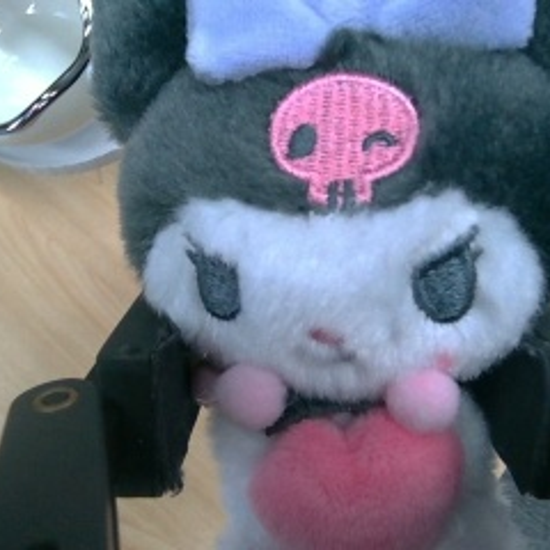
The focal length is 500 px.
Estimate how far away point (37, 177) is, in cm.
32.6
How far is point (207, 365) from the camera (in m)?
0.084
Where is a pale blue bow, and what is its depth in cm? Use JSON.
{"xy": [255, 37], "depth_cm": 6.2}
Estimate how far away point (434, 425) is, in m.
0.073
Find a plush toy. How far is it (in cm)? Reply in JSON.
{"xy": [358, 166], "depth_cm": 6.4}
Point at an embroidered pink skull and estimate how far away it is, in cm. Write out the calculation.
Location: (344, 124)
Edge pixels: (299, 178), (391, 86)
Size in the image = √((391 - 299)² + (178 - 86)²) = 130 px
Physical size ≈ 1.6 cm
Depth = focal length · physical size / size in the image = 500 · 1.6 / 130 = 6.2 cm
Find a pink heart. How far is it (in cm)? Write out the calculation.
Location: (356, 484)
Edge pixels: (253, 480), (459, 480)
Size in the image = 459 - 253 = 206 px
Physical size ≈ 3.1 cm
Depth = focal length · physical size / size in the image = 500 · 3.1 / 206 = 7.5 cm
